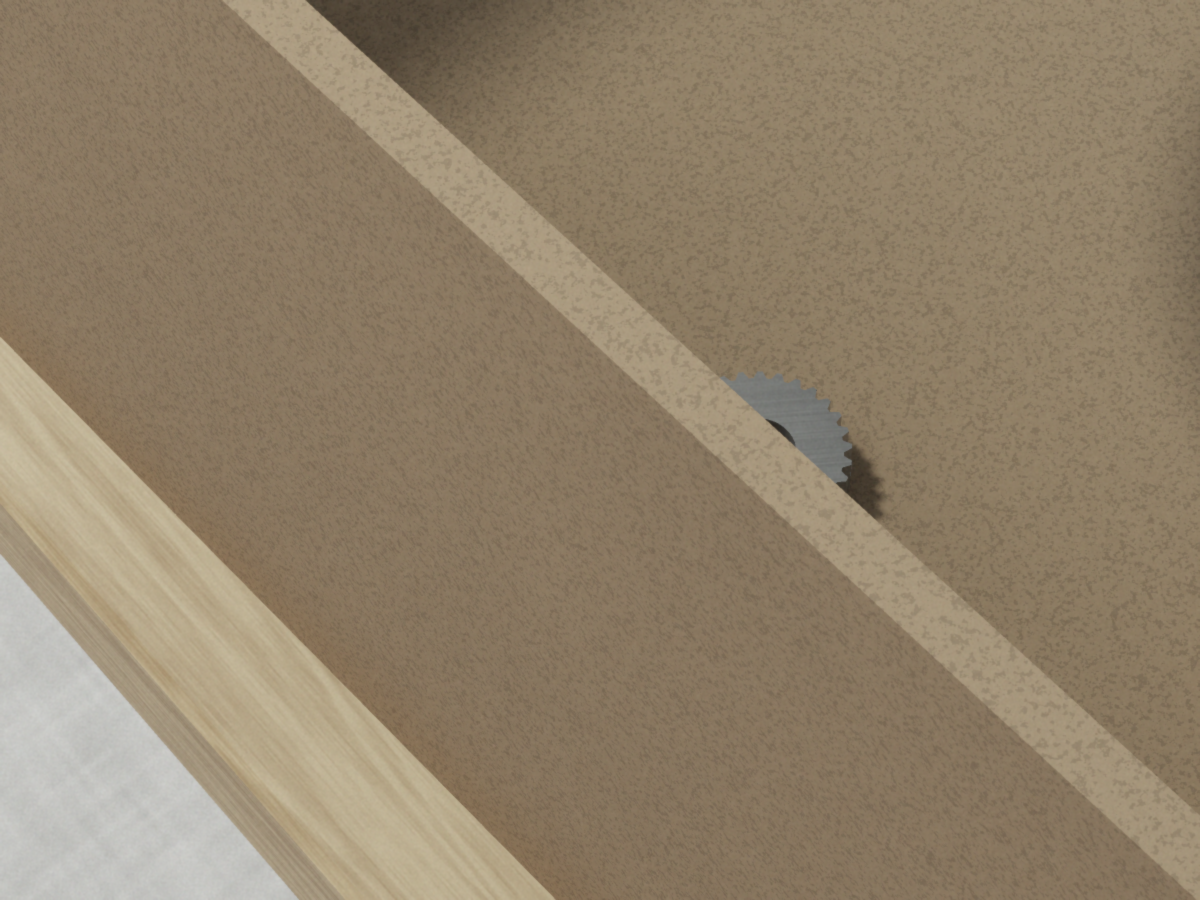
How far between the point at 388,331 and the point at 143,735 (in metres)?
0.897

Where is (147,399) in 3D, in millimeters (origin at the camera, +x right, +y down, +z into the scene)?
(-70, -8, 616)

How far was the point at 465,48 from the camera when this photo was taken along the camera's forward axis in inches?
27.12

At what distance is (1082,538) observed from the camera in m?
0.635

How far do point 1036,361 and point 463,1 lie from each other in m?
0.122

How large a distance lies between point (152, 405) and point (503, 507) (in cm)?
11.6

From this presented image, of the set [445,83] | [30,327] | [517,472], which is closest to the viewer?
[517,472]

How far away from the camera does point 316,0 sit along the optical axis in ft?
2.280

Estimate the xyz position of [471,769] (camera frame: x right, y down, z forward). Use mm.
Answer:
(-19, 48, 600)

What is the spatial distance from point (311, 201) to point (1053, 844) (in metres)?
0.131

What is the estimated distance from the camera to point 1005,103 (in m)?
0.681

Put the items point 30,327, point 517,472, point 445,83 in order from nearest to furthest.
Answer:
1. point 517,472
2. point 30,327
3. point 445,83

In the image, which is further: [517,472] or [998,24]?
[998,24]

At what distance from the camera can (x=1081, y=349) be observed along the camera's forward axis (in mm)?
654

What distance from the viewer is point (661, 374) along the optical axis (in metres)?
0.454

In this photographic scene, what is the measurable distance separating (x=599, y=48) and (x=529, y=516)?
7.68 inches

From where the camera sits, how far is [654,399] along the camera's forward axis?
453 millimetres

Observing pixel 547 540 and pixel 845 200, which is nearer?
pixel 547 540

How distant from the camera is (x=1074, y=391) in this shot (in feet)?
2.132

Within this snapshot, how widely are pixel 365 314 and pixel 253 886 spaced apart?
86.6cm

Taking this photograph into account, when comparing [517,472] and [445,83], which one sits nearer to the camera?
[517,472]

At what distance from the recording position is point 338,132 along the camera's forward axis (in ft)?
1.575

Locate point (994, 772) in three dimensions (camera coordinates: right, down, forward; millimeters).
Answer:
(44, 36, 441)
